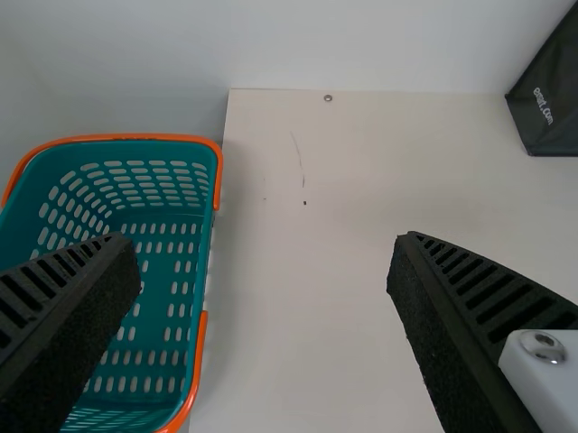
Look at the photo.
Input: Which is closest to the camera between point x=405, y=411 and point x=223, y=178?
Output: point x=405, y=411
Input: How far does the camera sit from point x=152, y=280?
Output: 60.0 centimetres
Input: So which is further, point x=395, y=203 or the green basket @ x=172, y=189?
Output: the green basket @ x=172, y=189
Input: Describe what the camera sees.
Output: A teal plastic basket with an orange rim sits at the left of a pale surface, with a black item with white lettering in the top right corner and the dark gripper fingers in the foreground.
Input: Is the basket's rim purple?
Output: No, it's orange.
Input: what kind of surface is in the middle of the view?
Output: A plain, off-white flat surface with a few marks.
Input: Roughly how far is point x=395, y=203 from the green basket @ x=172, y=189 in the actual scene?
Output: 36.2 centimetres
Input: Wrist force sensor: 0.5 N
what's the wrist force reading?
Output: 0.5 N
